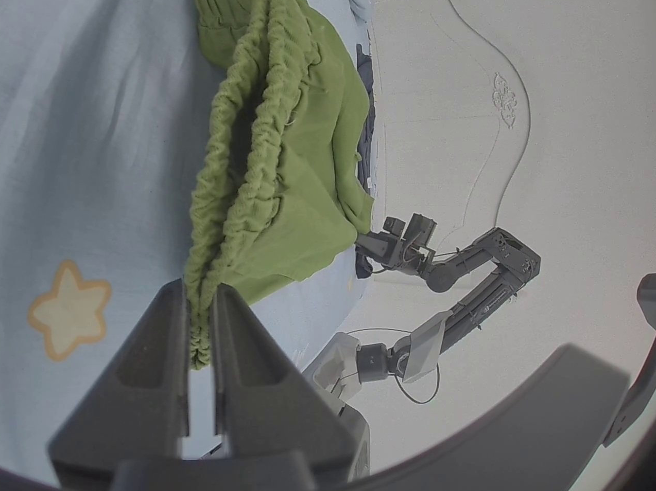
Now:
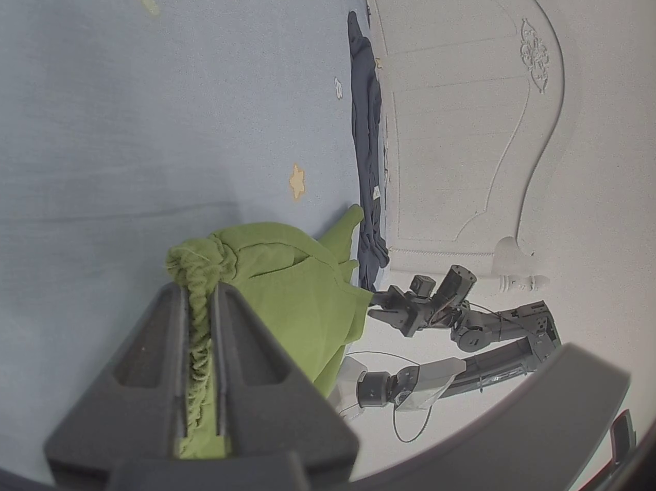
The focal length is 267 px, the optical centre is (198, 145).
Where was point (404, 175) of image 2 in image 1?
[391, 191]
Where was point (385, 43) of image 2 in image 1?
[381, 84]
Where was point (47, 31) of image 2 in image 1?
out of view
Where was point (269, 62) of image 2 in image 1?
[318, 5]
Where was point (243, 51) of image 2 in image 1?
out of view
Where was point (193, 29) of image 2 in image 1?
out of view
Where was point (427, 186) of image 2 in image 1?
[410, 202]
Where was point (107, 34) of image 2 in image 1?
out of view
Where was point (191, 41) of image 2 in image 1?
out of view
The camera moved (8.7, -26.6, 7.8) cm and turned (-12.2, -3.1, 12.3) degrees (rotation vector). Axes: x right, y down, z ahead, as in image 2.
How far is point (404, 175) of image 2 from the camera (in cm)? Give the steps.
In image 1: (391, 191)
Lens distortion: too large to triangulate
Estimated depth ≈ 74.5 cm
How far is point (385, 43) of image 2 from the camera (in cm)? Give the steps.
In image 1: (381, 84)
Lens distortion: too large to triangulate
Estimated depth ≈ 78.4 cm
